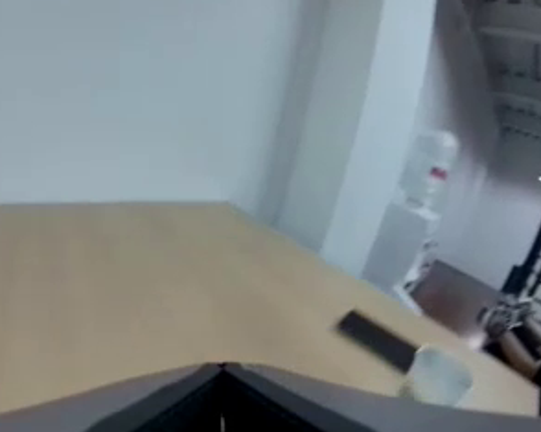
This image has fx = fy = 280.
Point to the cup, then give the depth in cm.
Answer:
[433, 377], 28.5 centimetres
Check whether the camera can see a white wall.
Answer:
Yes.
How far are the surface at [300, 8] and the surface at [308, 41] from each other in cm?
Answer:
~12.4 centimetres.
